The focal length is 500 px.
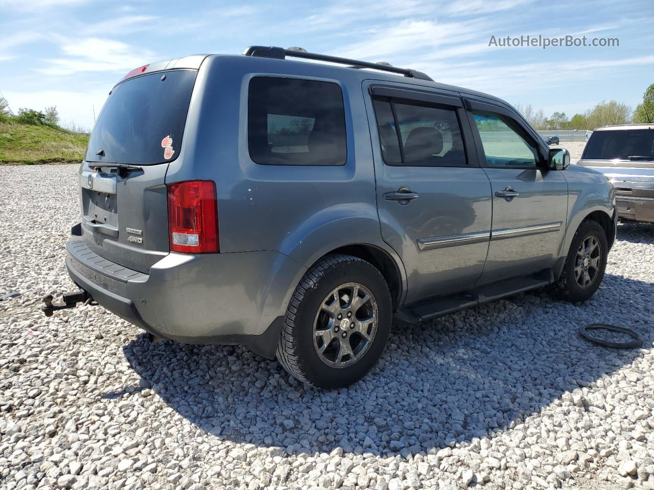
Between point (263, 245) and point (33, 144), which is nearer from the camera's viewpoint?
point (263, 245)

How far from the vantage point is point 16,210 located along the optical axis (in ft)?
36.2

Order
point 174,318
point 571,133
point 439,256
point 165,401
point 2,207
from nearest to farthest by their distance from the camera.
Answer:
point 174,318 < point 165,401 < point 439,256 < point 2,207 < point 571,133

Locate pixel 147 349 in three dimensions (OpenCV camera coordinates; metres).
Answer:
(-1.37, 0.80, 3.81)

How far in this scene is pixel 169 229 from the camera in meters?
2.62

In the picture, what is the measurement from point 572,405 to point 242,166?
2.48 m

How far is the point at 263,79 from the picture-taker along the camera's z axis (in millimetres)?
2863

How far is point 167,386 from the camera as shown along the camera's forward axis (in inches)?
130

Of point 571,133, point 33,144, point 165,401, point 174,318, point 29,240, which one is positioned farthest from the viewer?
point 571,133

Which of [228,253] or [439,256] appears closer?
[228,253]

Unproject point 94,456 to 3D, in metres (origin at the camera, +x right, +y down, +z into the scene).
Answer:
(-1.19, 1.08, 2.56)

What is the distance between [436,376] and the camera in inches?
138

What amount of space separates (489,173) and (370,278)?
1502 mm

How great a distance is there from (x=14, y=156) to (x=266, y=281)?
25827 millimetres

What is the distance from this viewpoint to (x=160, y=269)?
2.58m

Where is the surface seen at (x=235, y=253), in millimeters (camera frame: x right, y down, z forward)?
(-486, 45, 2668)

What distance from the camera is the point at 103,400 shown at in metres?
3.10

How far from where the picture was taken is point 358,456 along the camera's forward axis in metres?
2.62

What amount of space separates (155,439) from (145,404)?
40cm

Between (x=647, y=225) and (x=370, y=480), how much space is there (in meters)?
9.85

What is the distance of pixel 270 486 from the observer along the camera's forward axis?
7.83 ft

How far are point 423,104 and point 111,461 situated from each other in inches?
120

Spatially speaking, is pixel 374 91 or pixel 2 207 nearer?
pixel 374 91
